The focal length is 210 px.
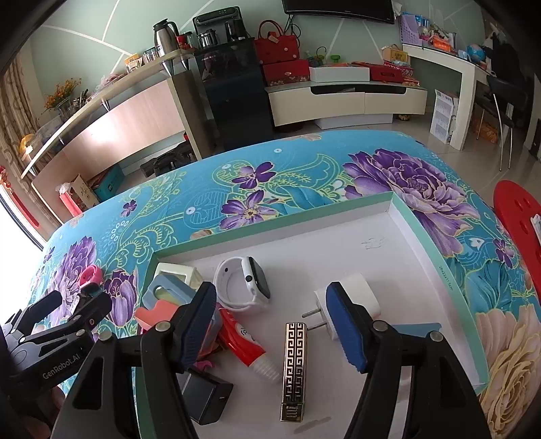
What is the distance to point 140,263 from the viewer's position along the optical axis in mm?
247

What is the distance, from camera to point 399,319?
14.4 centimetres

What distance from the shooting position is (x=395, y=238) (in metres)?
0.20

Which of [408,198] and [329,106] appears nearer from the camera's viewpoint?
[408,198]

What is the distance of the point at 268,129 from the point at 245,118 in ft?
0.52

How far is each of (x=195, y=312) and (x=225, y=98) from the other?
1.19 metres

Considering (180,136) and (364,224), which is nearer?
(364,224)

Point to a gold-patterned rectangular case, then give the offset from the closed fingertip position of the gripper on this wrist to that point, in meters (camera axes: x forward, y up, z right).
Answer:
[293,368], offset (-0.005, -0.061, 0.016)

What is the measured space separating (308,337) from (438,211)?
223mm

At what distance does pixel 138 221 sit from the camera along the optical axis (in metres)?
0.30

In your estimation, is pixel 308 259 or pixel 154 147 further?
pixel 154 147

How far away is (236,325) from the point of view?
15.2 cm

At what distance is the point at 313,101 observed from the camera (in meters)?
1.06

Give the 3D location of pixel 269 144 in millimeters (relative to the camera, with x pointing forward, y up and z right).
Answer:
(353, 159, 1)

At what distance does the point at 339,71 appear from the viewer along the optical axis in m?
0.96

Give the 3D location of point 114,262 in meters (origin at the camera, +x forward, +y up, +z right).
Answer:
(0.256, -0.048, -0.245)

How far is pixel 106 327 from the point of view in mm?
189

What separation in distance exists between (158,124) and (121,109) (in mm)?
311
